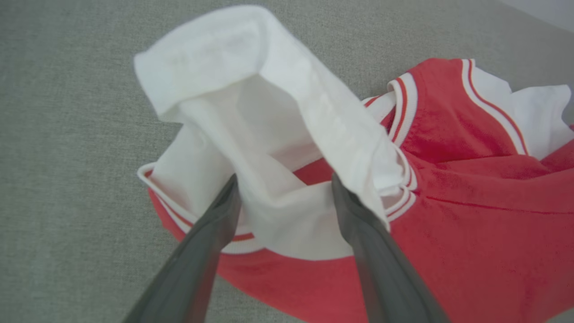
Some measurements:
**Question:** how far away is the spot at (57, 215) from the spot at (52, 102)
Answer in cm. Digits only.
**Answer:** 6.9

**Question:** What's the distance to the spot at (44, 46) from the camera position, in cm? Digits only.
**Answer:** 13.5

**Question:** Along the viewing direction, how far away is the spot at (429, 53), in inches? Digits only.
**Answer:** 7.6

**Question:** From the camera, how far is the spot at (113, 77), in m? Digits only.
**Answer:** 0.136

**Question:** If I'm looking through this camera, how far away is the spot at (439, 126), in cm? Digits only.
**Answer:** 14.2

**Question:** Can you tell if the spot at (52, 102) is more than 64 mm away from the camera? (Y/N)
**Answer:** Y

